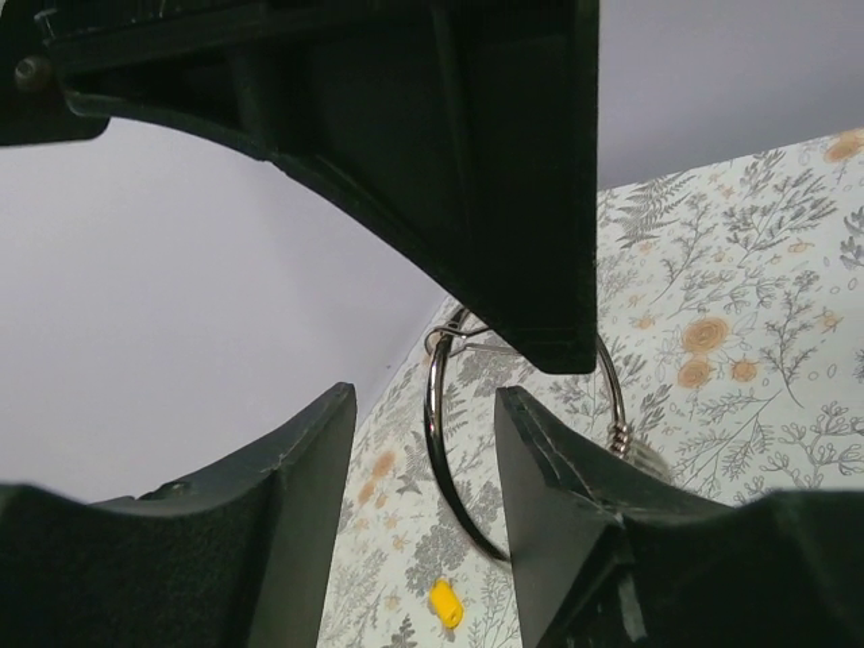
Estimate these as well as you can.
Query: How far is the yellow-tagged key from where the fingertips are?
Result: 38.5 cm.
